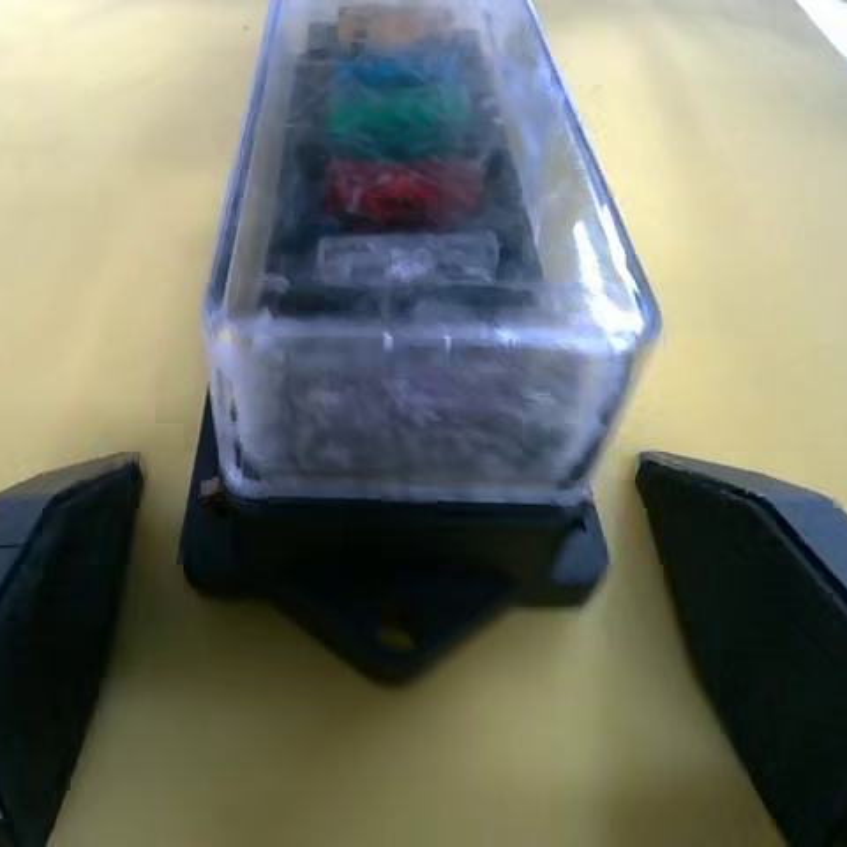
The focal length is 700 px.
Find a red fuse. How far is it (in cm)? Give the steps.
Location: (424, 193)
Opposite edges: (327, 195), (480, 193)
Size in pixels = sqrt((480 - 327)^2 + (195 - 193)^2) = 153 px
Physical size ≈ 1.8 cm
Distance from the camera = focal length * physical size / size in pixels = 700 * 1.8 / 153 = 8.2 cm
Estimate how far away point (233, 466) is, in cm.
7.4
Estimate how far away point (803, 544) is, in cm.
6.7
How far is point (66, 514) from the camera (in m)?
0.075
